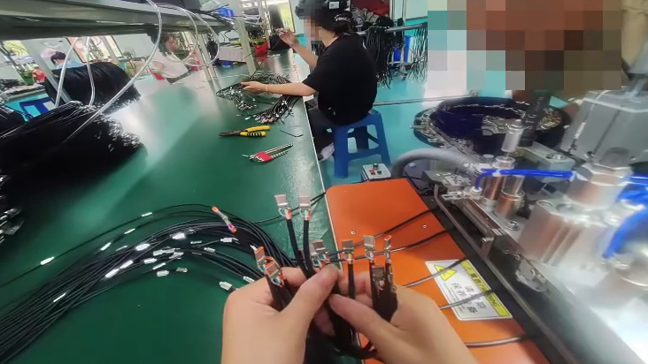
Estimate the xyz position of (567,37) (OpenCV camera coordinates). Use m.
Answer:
(0.370, -0.297, 0.452)

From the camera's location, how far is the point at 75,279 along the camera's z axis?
387 mm

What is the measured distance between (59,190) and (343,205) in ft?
2.355

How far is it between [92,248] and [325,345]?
453 mm

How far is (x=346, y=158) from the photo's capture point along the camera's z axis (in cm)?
182.4

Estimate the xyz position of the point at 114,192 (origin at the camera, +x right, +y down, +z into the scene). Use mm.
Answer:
(-510, 34, 625)

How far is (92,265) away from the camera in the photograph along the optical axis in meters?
0.413

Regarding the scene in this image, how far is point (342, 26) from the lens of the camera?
121.1 centimetres

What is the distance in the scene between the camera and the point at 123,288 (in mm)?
374

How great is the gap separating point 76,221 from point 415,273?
0.632 meters

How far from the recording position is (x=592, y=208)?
251 mm

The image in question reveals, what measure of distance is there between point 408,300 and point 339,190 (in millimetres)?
337

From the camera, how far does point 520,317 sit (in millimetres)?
330

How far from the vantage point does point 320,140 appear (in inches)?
81.71

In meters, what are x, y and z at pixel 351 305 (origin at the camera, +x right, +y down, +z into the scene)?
(0.017, 0.114, 0.222)

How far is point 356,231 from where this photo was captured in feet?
1.477
